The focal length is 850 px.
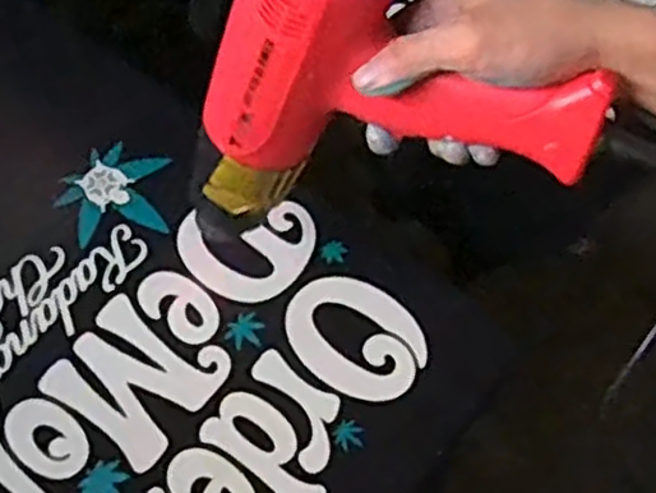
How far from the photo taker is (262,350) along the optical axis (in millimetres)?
614

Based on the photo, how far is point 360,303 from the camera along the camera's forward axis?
629 millimetres

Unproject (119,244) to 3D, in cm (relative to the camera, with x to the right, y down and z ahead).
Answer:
(-16.1, -0.2, 65.7)

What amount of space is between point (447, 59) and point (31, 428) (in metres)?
0.394

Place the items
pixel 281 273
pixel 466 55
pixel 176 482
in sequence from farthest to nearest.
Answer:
pixel 281 273
pixel 176 482
pixel 466 55

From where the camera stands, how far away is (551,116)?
39.8 cm

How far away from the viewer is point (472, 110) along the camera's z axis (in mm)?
412

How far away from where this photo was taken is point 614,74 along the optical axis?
39.2cm

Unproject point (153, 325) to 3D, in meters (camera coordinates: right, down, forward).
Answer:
(-0.127, 0.057, 0.625)

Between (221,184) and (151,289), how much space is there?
6.42 inches

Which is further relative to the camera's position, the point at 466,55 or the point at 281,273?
the point at 281,273

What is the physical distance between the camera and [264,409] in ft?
1.954

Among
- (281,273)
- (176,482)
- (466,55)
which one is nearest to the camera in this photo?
(466,55)

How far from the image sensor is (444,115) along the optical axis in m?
0.421

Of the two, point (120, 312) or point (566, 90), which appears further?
point (120, 312)

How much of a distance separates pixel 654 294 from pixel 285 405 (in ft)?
3.814

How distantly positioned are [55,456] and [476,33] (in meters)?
0.403

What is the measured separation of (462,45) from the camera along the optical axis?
38.4cm

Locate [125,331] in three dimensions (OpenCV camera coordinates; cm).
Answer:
(-14.7, 6.1, 62.5)

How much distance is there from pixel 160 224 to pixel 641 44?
0.401 m

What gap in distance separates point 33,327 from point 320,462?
23.4cm

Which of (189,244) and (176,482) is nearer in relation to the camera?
(176,482)

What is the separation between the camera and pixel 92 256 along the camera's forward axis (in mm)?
652
